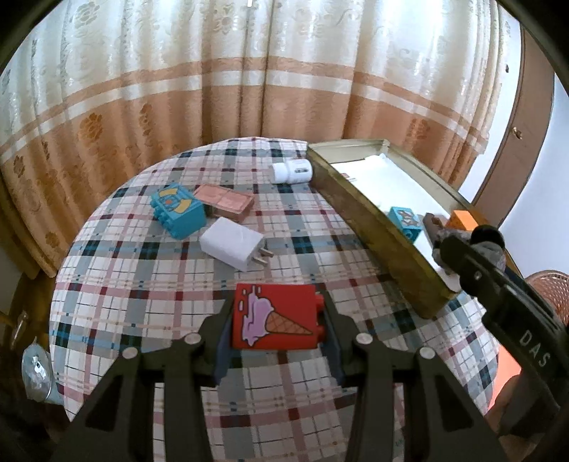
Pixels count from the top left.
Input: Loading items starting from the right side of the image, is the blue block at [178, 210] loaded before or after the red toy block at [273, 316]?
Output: After
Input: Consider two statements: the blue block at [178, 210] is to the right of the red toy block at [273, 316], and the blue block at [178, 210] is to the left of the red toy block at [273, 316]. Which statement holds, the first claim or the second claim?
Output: The second claim
